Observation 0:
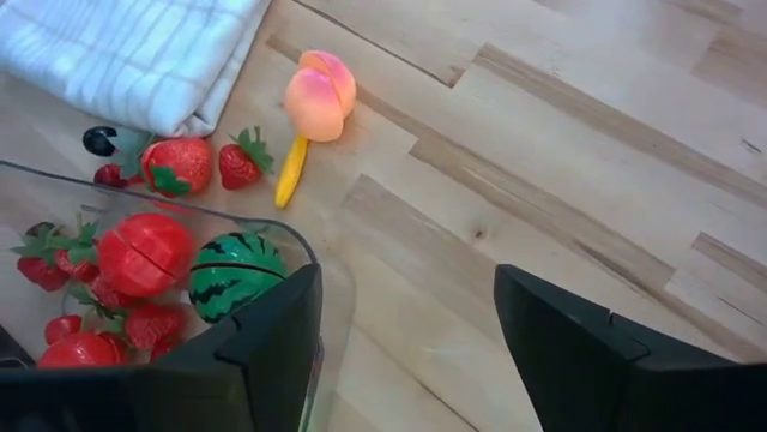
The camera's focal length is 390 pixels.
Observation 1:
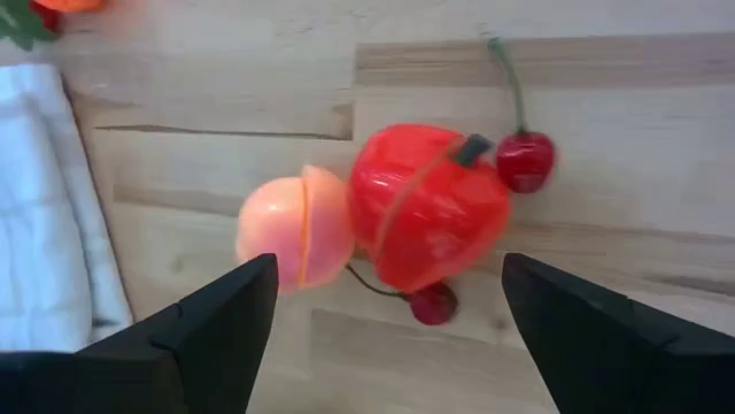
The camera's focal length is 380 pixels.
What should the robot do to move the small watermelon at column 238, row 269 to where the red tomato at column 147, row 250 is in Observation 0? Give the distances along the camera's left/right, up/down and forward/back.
6.4 centimetres left, 1.0 centimetres up, 1.8 centimetres forward
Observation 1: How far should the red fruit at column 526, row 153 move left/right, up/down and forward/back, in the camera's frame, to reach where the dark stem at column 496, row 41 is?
0.6 centimetres left, 4.8 centimetres up, 1.4 centimetres forward
